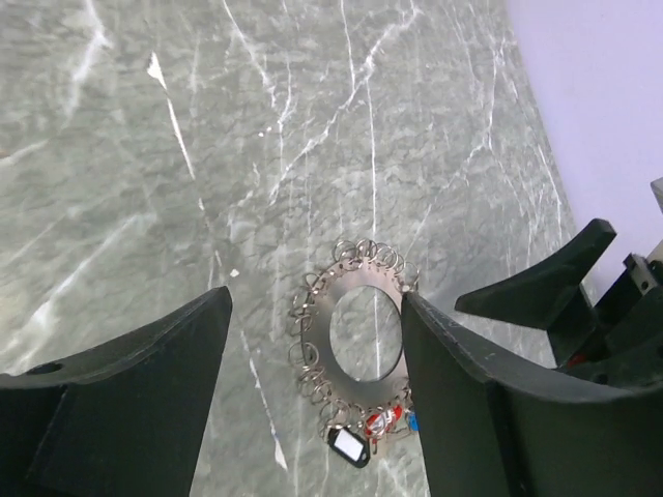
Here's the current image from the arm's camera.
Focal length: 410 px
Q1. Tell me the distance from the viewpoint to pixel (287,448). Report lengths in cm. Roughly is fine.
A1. 30 cm

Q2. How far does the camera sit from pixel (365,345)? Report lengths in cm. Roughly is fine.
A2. 36 cm

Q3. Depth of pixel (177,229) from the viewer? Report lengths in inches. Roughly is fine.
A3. 11 in

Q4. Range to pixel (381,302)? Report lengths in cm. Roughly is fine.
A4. 38 cm

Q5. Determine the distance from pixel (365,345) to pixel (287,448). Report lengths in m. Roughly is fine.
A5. 0.11 m

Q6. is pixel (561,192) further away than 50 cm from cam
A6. yes

